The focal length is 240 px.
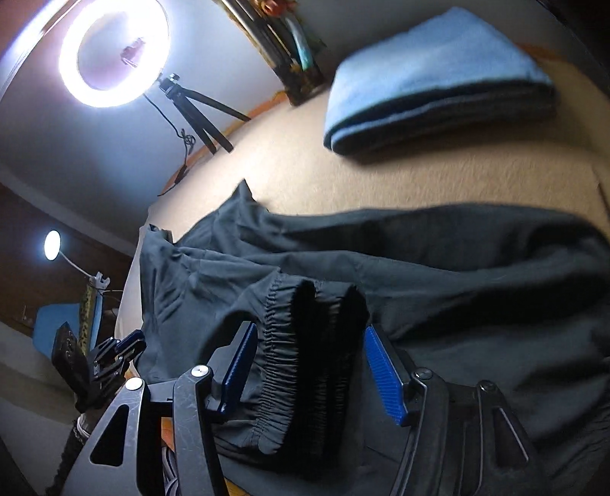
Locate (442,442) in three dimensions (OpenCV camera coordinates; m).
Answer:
(0.036, 0.047, 0.040)

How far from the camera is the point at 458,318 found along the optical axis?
10.3 cm

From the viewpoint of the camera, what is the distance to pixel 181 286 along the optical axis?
0.246m

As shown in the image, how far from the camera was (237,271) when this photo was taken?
19.6 cm

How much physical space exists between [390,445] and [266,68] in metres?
0.571

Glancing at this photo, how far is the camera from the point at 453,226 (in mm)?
120

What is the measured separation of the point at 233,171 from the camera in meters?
0.343

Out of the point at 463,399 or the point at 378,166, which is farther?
the point at 378,166

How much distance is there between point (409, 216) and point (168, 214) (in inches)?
20.93

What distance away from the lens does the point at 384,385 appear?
0.078 metres

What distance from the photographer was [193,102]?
0.351 meters

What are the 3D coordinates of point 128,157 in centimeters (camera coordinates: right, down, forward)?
(-64.7, -38.0, 61.4)

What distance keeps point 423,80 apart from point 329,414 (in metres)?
0.262

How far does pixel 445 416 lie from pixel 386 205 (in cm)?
14.6

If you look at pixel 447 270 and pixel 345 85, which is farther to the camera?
pixel 345 85

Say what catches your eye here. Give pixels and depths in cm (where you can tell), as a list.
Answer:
- bunched elastic waistband (282, 343): 11.4 cm
- ring light (114, 53)
- folded blue towel (438, 79): 13.1 cm
- pants (457, 275): 11.0 cm

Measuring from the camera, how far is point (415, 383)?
0.066 meters

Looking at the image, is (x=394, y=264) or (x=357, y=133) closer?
(x=394, y=264)
